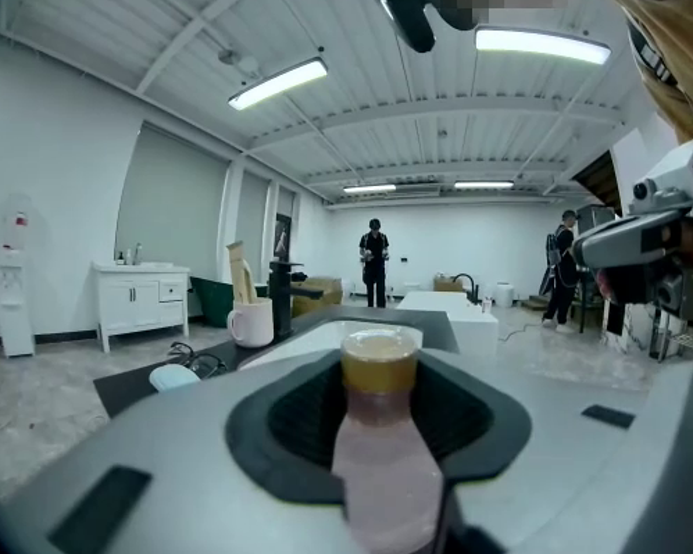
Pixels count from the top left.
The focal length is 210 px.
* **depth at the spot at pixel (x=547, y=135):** 1.60m
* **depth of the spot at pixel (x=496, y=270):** 3.82m
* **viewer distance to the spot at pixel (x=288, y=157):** 3.37m
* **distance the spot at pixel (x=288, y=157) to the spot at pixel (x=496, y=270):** 4.77m
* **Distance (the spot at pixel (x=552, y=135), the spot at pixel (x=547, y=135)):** 0.31m
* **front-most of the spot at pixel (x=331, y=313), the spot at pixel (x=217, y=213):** the spot at pixel (x=331, y=313)
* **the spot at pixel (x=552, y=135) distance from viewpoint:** 1.69m
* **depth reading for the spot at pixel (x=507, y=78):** 1.14m
